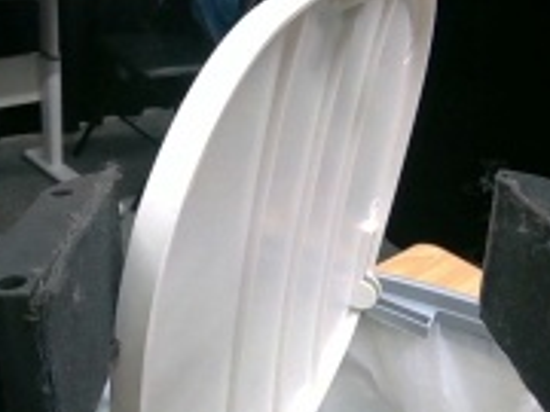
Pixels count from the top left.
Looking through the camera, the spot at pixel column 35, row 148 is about 238 cm away.
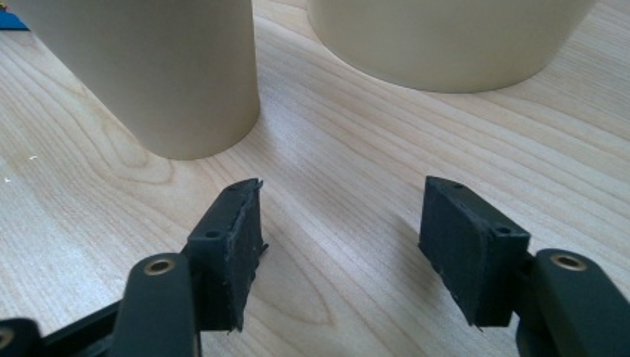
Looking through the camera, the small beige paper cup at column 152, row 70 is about 9 cm away.
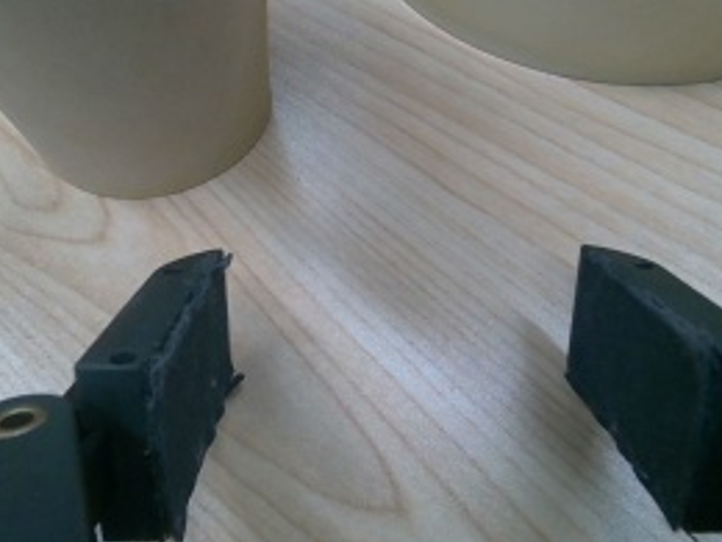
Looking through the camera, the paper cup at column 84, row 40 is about 9 cm away.
